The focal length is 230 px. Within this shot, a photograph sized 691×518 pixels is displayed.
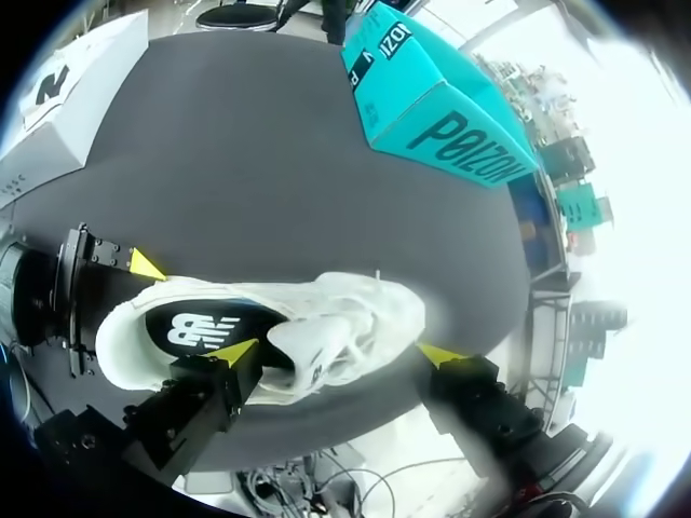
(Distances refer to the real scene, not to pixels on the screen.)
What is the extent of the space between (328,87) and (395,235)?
267 mm

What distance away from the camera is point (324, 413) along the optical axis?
0.22 m

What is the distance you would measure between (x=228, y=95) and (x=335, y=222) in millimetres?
234

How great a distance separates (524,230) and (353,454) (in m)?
2.40

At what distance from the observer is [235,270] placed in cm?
20.7

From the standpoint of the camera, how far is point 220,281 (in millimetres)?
199

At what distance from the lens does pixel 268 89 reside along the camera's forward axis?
248mm

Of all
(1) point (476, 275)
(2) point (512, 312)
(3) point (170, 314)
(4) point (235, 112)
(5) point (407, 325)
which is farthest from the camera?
(2) point (512, 312)

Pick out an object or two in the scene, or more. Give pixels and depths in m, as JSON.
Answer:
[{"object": "dark insole", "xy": [201, 325], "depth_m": 0.147}]

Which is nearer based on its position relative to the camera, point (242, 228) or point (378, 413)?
point (242, 228)

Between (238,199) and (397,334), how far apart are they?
208mm

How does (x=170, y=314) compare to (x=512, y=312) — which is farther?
(x=512, y=312)

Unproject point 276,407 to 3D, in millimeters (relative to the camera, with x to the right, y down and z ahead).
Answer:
(-65, 155, 200)

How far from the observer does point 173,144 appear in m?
0.19

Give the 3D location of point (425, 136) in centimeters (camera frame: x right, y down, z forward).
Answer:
(12.4, -17.7, 27.2)

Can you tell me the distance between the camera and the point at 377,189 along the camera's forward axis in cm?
29.8

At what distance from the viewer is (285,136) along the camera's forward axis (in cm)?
25.0

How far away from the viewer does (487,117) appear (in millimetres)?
213
